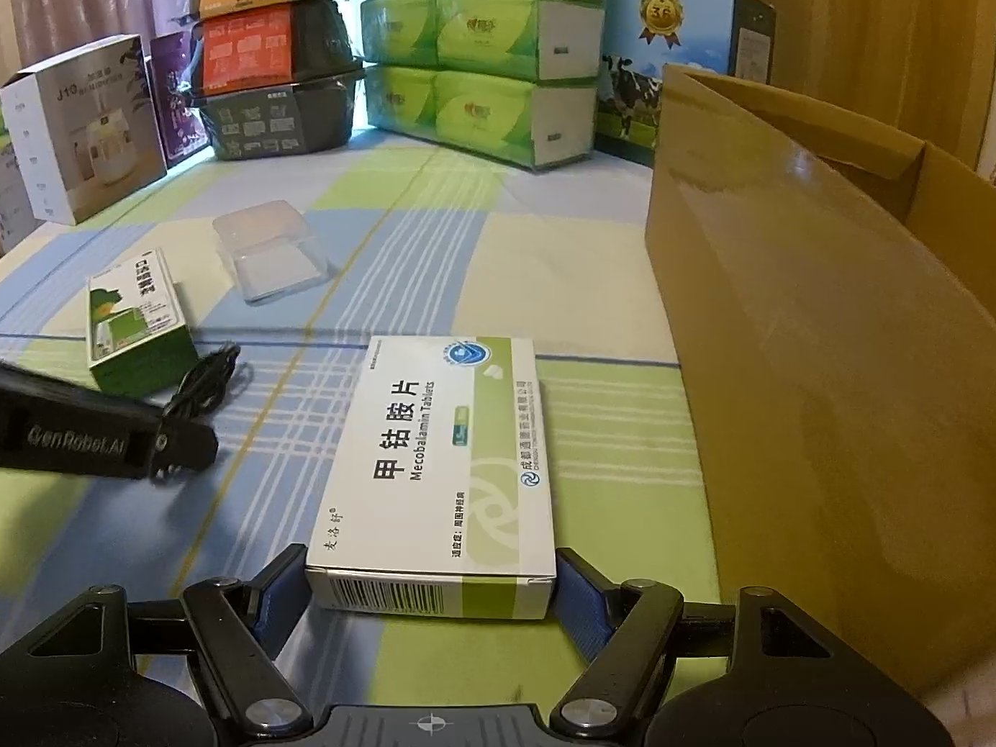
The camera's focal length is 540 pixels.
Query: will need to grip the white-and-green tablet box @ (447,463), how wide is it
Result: 61 millimeters or so.
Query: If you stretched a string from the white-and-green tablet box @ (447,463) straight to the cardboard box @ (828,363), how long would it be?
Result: Around 104 millimeters.
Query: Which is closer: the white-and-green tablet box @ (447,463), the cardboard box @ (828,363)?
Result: I'd say the cardboard box.
